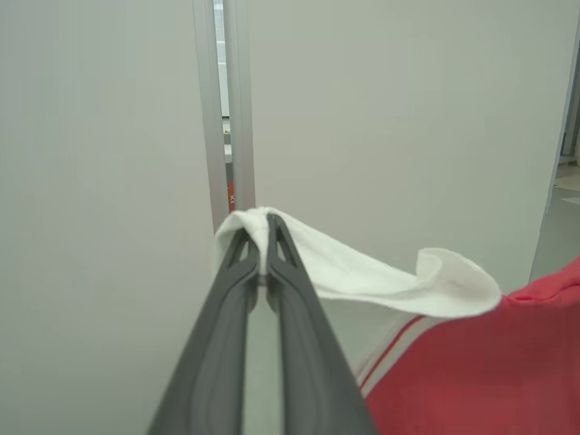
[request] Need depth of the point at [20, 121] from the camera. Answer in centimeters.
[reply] Somewhere near 34 cm.
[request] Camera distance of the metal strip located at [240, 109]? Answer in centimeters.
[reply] The depth is 48 cm.
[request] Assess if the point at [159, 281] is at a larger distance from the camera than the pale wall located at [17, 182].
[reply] Yes.
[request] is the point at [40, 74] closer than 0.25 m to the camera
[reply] No.
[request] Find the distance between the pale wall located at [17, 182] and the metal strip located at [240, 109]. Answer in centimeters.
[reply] approx 34 cm
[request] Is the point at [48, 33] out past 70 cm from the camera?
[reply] No.
